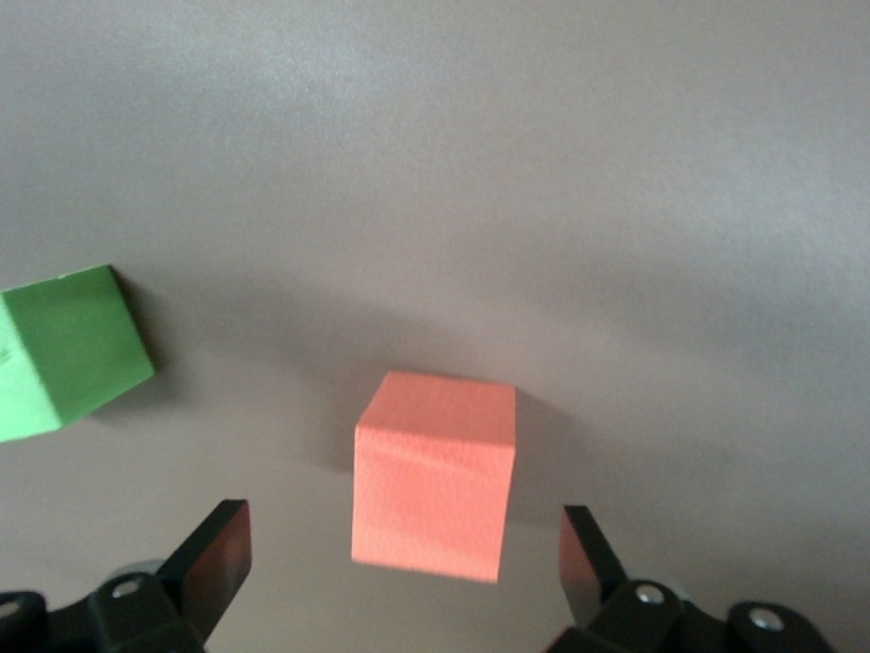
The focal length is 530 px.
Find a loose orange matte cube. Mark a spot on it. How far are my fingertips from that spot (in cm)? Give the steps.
Where the fingertips would meet: pixel (406, 531), depth: about 16.4 cm
Loose orange matte cube: pixel (435, 478), depth: about 19.5 cm
Forward = object depth - fingertip depth = 19.5 - 16.4 = 3.1 cm
Right of the fingertips: about 0.9 cm
Down from the fingertips: about -0.8 cm
Distance = sqrt(forward^2 + right^2 + down^2) = sqrt(3.1^2 + 0.9^2 + (-0.8)^2) = 3.3 cm
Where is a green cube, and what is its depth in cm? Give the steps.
Pixel: (67, 351)
Opposite edges: (45, 282), (81, 418)
Size in pixels = sqrt((81 - 45)^2 + (418 - 282)^2) = 141 px
True size: about 5.9 cm
Depth = focal length * true size / size in pixels = 530 * 5.9 / 141 = 22.2 cm
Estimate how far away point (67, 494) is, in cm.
29.6
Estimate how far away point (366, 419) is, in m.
0.199
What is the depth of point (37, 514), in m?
0.303
